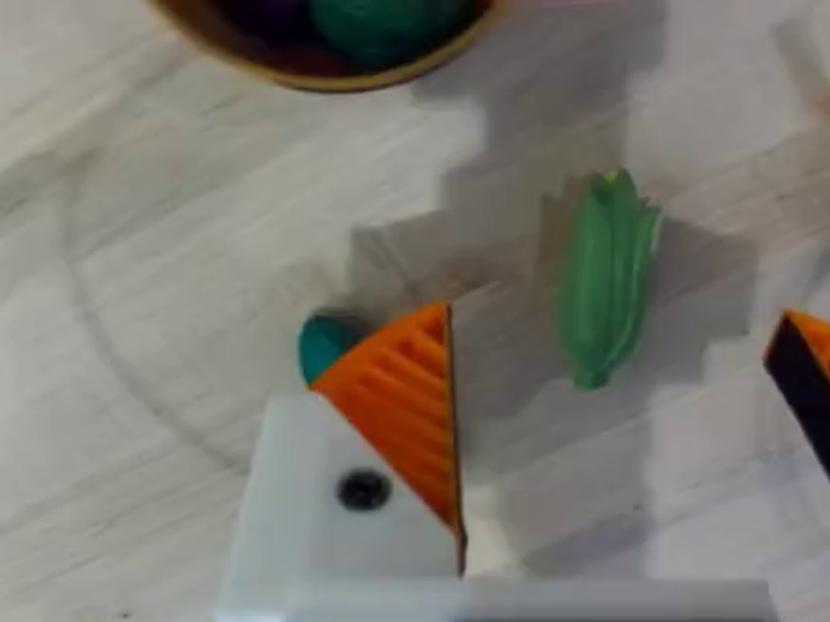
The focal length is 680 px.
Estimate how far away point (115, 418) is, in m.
0.324
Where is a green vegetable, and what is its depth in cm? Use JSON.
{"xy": [617, 222], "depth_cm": 28.8}
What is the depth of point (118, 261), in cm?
31.1
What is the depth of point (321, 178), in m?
0.305
